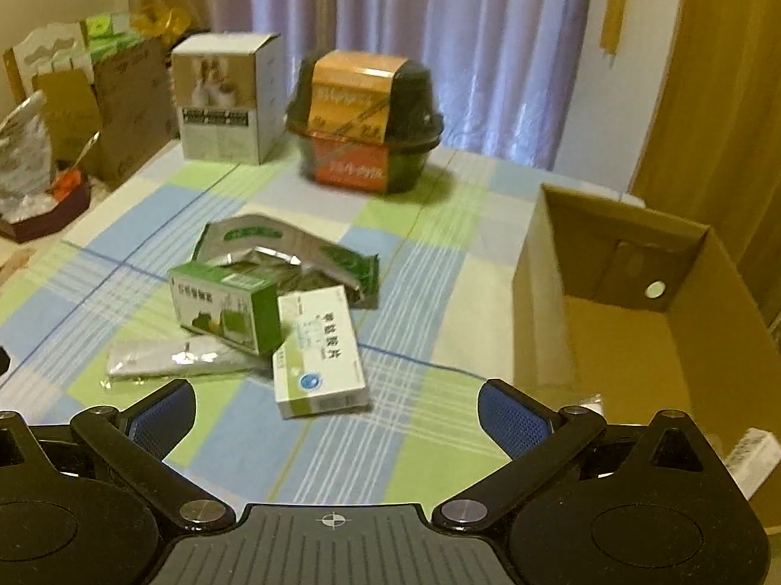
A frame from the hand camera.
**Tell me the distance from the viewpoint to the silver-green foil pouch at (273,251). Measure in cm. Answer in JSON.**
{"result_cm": 41.4}

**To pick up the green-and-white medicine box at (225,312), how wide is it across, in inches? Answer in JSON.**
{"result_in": 2.3}

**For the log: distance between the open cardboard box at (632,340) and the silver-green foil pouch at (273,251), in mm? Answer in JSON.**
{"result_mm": 388}

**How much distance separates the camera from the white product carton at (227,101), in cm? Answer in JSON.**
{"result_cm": 58.2}

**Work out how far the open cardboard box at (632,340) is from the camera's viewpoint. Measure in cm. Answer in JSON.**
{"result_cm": 39.6}

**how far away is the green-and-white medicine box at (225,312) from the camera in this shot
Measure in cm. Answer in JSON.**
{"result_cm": 35.6}

